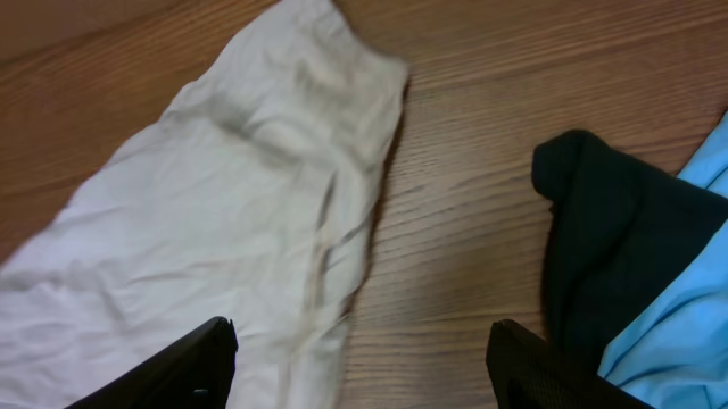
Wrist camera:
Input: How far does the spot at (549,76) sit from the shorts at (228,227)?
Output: Roughly 328 millimeters
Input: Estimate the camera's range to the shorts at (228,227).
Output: Roughly 359 millimeters
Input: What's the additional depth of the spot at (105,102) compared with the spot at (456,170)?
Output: Roughly 83 millimeters
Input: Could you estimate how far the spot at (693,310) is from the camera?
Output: Roughly 259 millimeters
